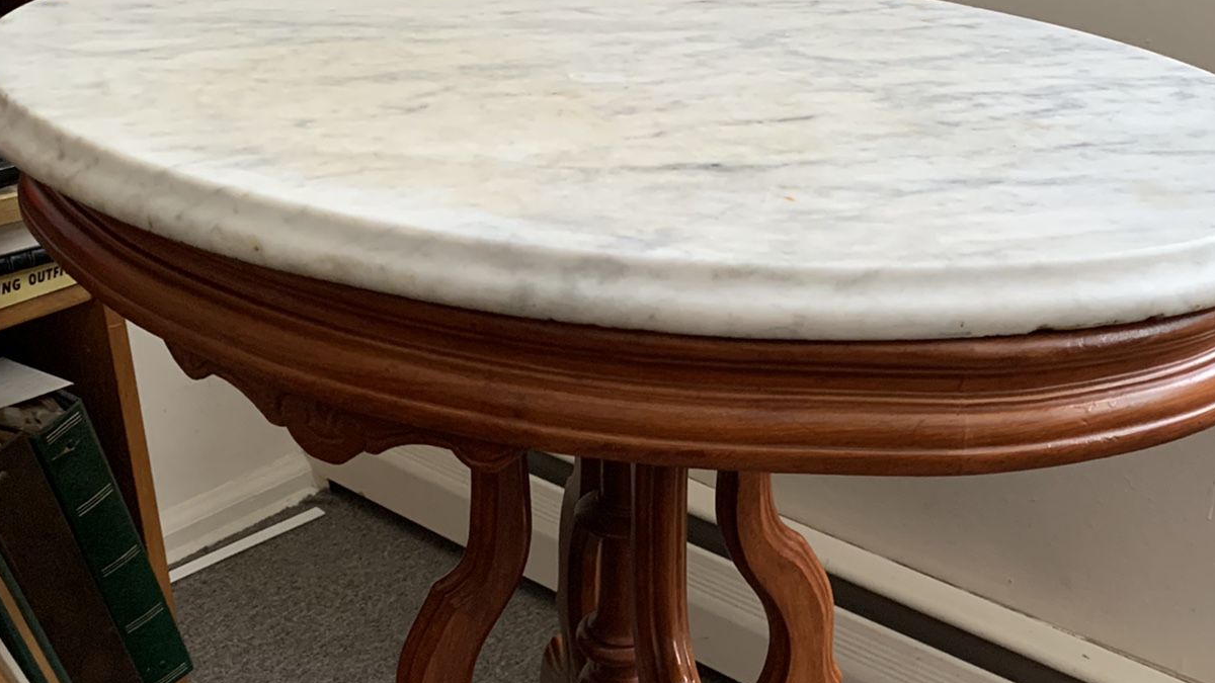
Looking through the camera, the green book at (110, 541) is about 1750 millimetres away.
The white marble slab at (658, 149) and the spot at (762, 373) are 168 millimetres apart.
The picture puts the white marble slab at a depth of 1045 millimetres.
Of the spot at (117, 553) and the spot at (762, 373), the one nearer the lens is the spot at (762, 373).
The picture puts the spot at (300, 219) at a depth of 952 millimetres.
Measured from the camera, the spot at (387, 371) is 985 millimetres away.
The vector from the spot at (117, 553) to the green book at (110, 541) has a length of 15 millimetres.
